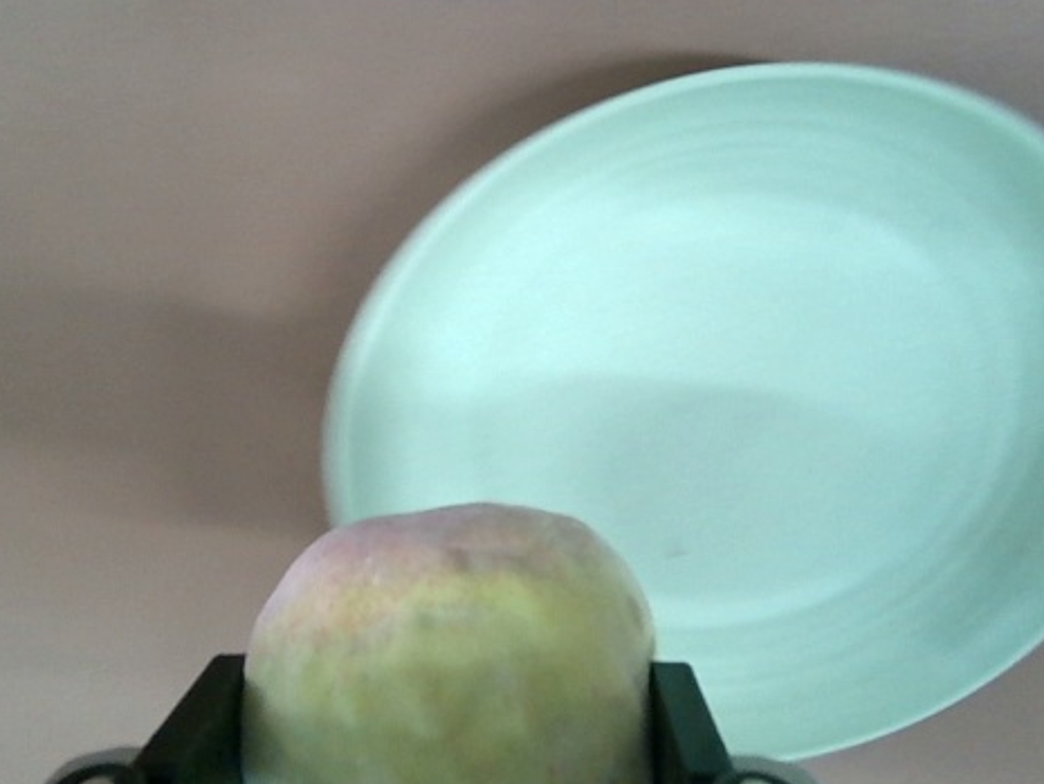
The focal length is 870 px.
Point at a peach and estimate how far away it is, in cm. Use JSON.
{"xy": [447, 661], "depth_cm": 12.0}
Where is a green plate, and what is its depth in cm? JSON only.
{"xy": [816, 329], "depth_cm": 24.0}
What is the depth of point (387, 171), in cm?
22.6
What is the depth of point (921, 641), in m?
0.278
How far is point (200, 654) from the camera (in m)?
0.301
